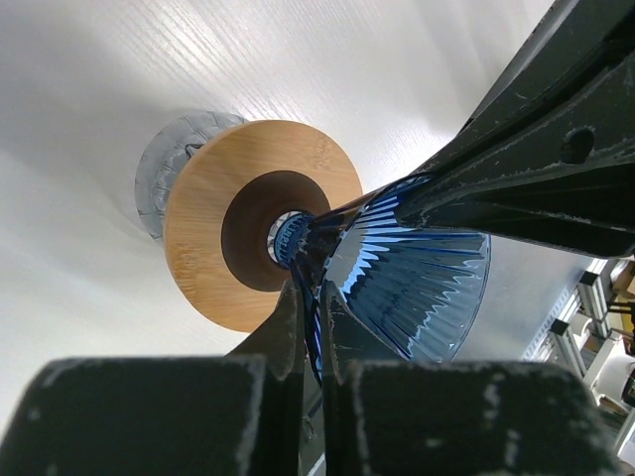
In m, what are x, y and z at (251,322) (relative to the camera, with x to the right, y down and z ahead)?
(-0.041, 0.049, 0.232)

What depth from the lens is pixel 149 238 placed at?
0.283 meters

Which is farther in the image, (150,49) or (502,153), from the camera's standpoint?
(150,49)

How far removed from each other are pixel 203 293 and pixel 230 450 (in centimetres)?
18.8

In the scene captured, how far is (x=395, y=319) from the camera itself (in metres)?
0.187

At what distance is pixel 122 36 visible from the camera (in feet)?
0.788

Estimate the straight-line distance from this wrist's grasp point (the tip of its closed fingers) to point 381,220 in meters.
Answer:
0.048

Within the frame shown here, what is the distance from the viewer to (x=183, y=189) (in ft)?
0.626

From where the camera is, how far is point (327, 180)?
0.240 metres

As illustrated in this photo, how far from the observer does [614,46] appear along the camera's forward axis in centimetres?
8.8

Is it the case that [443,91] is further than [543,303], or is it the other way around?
[543,303]

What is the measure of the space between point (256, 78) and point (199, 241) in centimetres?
15.7

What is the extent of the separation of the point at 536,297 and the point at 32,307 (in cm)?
72.6

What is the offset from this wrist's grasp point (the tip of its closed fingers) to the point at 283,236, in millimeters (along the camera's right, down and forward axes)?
(-19, -20, 63)

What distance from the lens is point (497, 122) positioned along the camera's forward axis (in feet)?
0.386

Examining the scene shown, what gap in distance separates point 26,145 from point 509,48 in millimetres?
492

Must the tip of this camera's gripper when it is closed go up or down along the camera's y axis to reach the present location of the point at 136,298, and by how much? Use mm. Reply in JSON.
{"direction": "down", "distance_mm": 26}

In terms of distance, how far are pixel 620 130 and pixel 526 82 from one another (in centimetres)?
3.1

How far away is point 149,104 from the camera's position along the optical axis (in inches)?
10.20

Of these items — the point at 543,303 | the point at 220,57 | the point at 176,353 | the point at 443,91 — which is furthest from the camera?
the point at 543,303

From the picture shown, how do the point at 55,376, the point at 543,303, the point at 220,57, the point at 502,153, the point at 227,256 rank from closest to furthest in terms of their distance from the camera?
1. the point at 55,376
2. the point at 502,153
3. the point at 227,256
4. the point at 220,57
5. the point at 543,303

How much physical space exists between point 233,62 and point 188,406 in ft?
0.966

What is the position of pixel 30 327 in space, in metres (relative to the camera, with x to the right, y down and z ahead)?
(-0.193, 0.057, 0.254)

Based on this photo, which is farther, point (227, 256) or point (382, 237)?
point (227, 256)

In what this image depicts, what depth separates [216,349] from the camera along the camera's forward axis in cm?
34.1

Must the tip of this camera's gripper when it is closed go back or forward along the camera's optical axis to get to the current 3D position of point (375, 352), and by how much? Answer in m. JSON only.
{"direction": "back", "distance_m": 0.067}

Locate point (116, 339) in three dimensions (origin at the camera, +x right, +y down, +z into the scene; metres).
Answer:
(-0.153, 0.074, 0.288)
